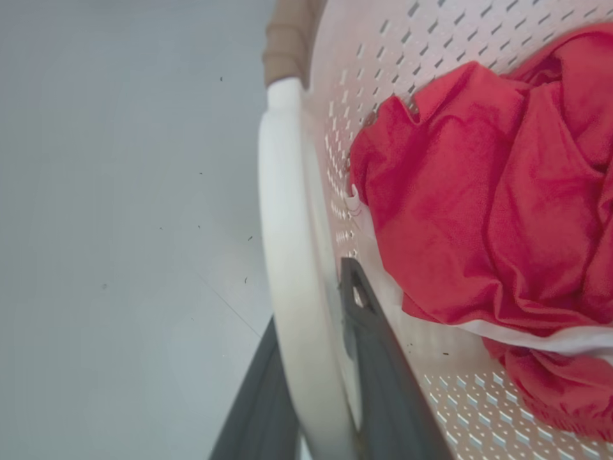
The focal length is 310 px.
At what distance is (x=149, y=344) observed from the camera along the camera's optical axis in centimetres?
22.9

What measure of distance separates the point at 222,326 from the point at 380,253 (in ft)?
0.392

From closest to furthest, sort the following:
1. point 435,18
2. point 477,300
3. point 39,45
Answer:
point 435,18 → point 477,300 → point 39,45

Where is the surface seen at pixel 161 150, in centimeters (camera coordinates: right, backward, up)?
(-9.7, -21.6, 5.3)

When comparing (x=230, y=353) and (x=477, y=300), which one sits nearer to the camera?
(x=477, y=300)

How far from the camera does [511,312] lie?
163 millimetres

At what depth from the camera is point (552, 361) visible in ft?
0.466

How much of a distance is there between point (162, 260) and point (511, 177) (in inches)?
8.78

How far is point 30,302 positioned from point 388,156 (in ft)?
0.881

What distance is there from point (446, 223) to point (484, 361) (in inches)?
3.70

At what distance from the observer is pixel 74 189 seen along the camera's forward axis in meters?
0.223

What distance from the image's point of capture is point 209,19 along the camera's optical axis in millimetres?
205

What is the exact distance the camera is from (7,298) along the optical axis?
236mm

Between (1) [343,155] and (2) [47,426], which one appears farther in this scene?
(2) [47,426]

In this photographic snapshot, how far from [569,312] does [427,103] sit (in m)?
0.131

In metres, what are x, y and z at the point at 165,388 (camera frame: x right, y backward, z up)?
(-0.100, -0.232, -0.112)

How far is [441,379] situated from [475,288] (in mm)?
65

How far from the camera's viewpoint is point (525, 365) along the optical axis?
153mm

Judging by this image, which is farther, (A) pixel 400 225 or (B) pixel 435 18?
(A) pixel 400 225

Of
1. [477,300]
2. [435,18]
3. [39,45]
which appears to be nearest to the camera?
[435,18]

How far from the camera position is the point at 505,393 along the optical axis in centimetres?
17.0

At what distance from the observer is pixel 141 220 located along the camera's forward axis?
22.1 centimetres

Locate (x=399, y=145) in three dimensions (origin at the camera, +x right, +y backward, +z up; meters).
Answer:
(0.056, -0.184, 0.051)
